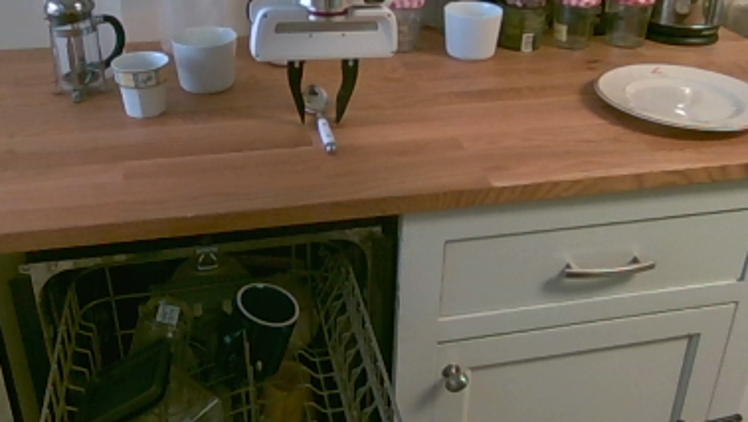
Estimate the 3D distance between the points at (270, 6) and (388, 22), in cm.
16.1
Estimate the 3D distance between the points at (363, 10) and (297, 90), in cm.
14.3
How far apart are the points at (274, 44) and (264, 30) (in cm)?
2.4
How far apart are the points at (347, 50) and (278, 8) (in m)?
0.11
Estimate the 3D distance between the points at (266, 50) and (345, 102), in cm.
13.9
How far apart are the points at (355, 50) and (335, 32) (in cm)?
3.8
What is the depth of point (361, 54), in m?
1.08
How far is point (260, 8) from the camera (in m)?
1.04
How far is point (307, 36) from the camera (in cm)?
105.9
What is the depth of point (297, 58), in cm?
107.0
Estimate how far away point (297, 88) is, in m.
1.09
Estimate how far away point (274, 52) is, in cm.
105.9
